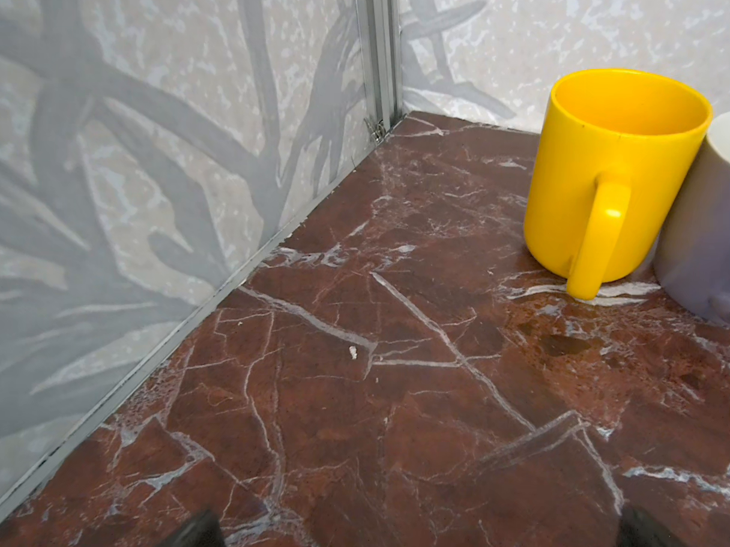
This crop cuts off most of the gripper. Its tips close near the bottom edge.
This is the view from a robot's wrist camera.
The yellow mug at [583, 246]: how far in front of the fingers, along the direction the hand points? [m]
0.123 m

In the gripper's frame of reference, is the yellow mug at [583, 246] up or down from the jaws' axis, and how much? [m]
up by 0.022 m

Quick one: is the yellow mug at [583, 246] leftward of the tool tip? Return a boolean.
false

